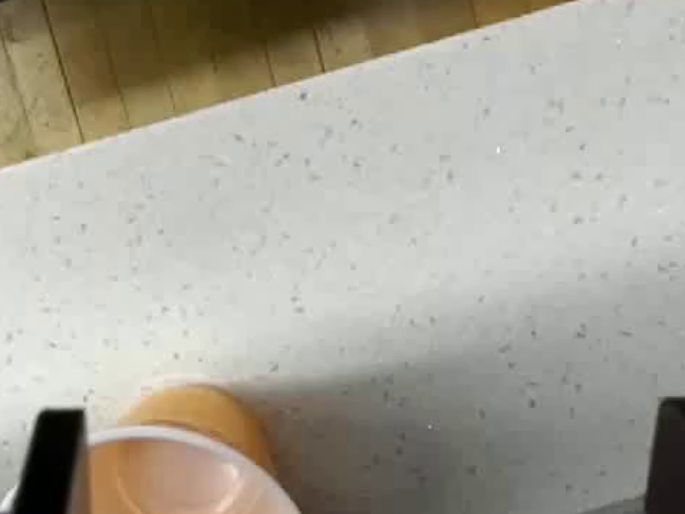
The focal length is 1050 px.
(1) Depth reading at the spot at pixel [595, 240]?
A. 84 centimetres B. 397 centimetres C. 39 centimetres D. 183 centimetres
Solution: C.
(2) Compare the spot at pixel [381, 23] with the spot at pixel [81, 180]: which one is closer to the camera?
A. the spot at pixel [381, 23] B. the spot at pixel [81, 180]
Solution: B.
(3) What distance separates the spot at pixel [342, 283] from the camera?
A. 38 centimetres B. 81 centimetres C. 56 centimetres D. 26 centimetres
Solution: A.
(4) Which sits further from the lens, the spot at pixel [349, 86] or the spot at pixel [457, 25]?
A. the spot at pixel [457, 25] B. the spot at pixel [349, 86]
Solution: A.
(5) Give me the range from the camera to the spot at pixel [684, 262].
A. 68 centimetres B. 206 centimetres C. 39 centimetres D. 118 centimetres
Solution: C.
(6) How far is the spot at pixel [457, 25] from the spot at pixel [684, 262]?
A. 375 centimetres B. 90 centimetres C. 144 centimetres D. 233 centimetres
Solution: B.
